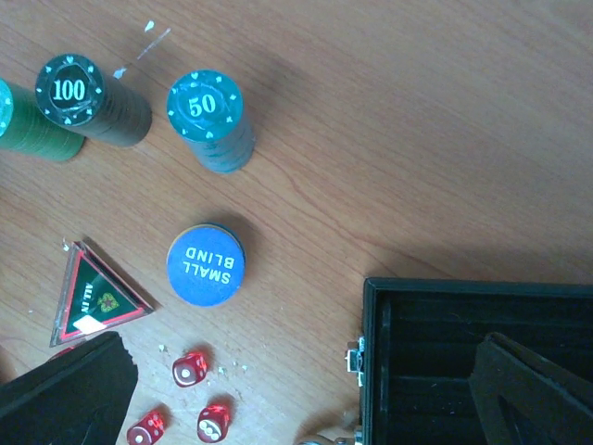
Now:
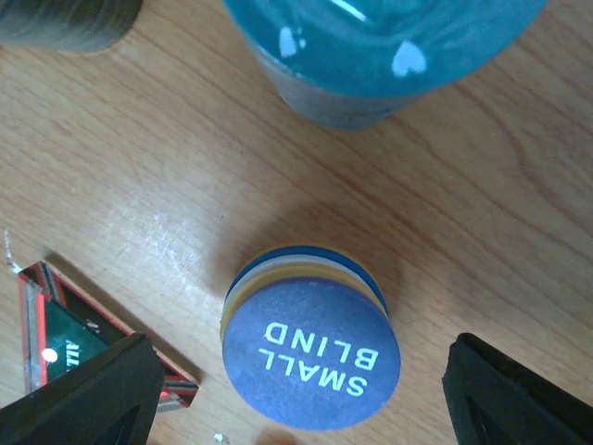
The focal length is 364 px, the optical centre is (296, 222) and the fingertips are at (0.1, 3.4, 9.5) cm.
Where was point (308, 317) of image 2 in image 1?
[204, 244]
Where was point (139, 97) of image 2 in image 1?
[143, 165]
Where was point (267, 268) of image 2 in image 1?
[189, 229]
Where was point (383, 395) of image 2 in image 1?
[237, 282]
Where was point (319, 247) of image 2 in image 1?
[214, 224]
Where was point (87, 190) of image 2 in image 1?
[111, 204]
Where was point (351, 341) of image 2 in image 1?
[222, 254]
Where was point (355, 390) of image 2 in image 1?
[225, 280]
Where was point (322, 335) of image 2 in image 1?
[210, 252]
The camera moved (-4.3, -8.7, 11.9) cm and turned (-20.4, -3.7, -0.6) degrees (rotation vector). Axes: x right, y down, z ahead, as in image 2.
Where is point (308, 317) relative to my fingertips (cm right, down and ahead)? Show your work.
Same point in image 1: (204, 244)
Lens distortion: small
With the camera's turn undone = (204, 244) rotated by (20.4, 3.7, 0.6) degrees = (226, 111)
Disparity in y = 111 − 317 = -206 px
Pixels from centre = 111 − 222 = -111 px
Depth = (focal length × move down − pixels from centre × move ahead) ÷ disparity = (364 × (-8.7) − (-111) × 11.9) ÷ (-206) = (-3166.8 − (-1320.9)) ÷ (-206) = -1845.9 ÷ (-206) = 9.0 cm
Right of the camera = (x − centre x) × depth ÷ focal length = (308 − 296) × 9.0 ÷ 364 = 0.3 cm
Down from the camera = (y − centre y) × depth ÷ focal length = (317 − 222) × 9.0 ÷ 364 = 2.3 cm
From the fingertips = (right, down, depth) − fingertips = (0.3, 2.3, 9.0) − (0.1, 3.4, 9.5) = (0.2, -1.1, -0.5) cm
Between the fingers? maybe
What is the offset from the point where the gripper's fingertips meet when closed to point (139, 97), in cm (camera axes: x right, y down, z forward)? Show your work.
Same point in image 1: (143, 165)
Lens distortion: small
With the camera's turn undone = (143, 165) rotated by (20.4, 3.7, 0.6) degrees = (154, 20)
Disparity in y = 20 − 97 = -77 px
Pixels from centre = 20 − 222 = -202 px
Depth = (focal length × move down − pixels from centre × move ahead) ÷ disparity = (364 × (-8.7) − (-202) × 11.9) ÷ (-77) = (-3166.8 − (-2403.8)) ÷ (-77) = -763 ÷ (-77) = 9.9 cm
Right of the camera = (x − centre x) × depth ÷ focal length = (139 − 296) × 9.9 ÷ 364 = -4.3 cm
Down from the camera = (y − centre y) × depth ÷ focal length = (97 − 222) × 9.9 ÷ 364 = -3.4 cm
From the fingertips = (right, down, depth) − fingertips = (-4.3, -3.4, 9.9) − (0.1, 3.4, 9.5) = (-4.4, -6.8, 0.4) cm
Between the fingers? no
